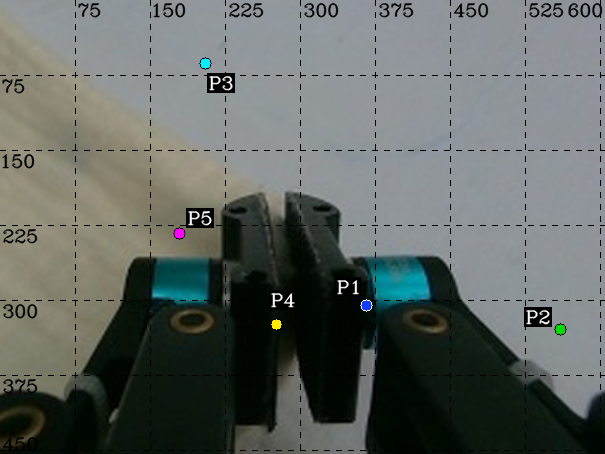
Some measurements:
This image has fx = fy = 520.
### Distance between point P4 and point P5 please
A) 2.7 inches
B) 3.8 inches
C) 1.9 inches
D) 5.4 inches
C

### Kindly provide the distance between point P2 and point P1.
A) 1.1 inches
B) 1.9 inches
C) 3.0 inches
C

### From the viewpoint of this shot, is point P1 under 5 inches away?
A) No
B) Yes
B

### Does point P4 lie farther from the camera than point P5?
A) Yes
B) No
B

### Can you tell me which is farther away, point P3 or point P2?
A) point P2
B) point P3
B

